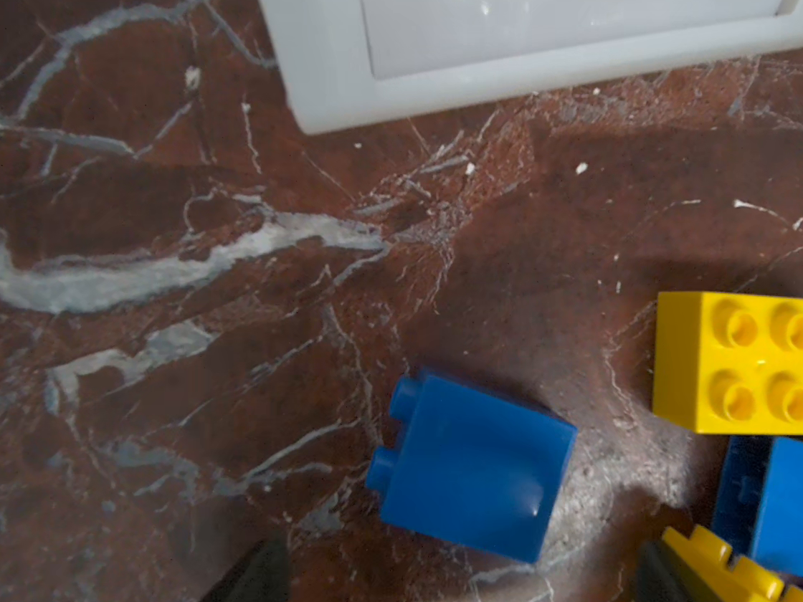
If the blue brick at pixel (x=470, y=475) had been mistakenly moved to exactly where the yellow cube at pixel (x=757, y=361) is, which way would it need to go back in the image, right or left? left
If every pixel's x is replaced by image width minus x, does the blue brick at pixel (x=470, y=475) then sit to the left or right of the yellow cube at pixel (x=757, y=361)? right
With pixel rows counted downward from the top edge, which has the larger row number, the yellow cube at pixel (x=757, y=361) or the blue brick at pixel (x=470, y=475)? the blue brick
